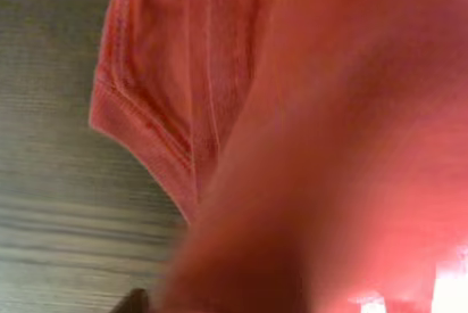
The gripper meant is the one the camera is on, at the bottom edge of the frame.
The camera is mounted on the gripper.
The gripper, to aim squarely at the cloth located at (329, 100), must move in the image up.
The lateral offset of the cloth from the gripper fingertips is 1.9 inches right.
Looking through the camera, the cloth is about 5.4 inches away.
